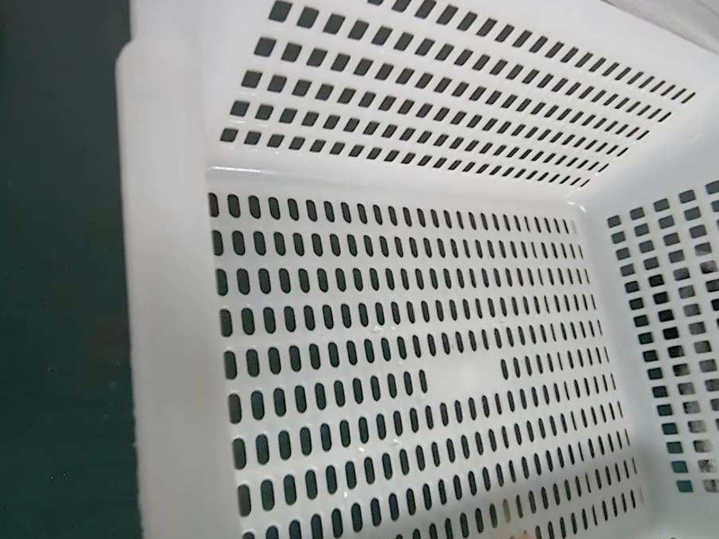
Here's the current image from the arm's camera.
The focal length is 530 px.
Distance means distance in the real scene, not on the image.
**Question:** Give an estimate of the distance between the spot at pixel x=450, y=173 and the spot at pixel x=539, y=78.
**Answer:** 61 mm

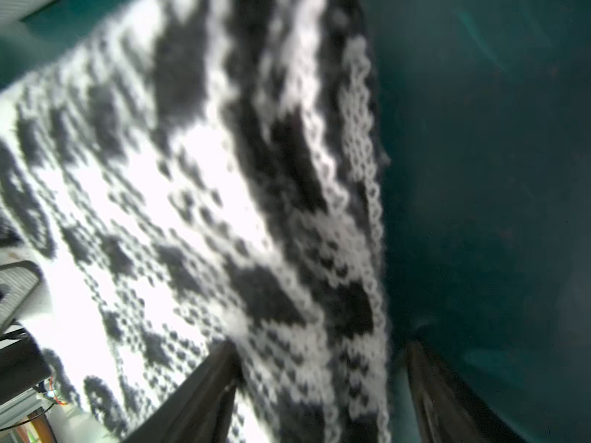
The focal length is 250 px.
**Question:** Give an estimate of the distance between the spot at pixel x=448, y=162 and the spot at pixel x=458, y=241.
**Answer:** 23 mm

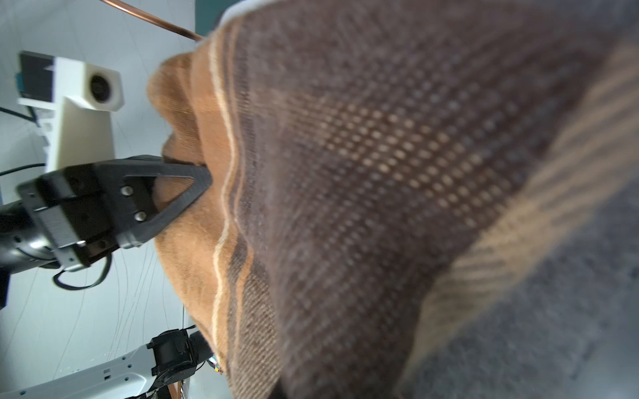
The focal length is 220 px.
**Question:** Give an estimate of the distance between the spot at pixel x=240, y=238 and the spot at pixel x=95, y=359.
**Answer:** 861 mm

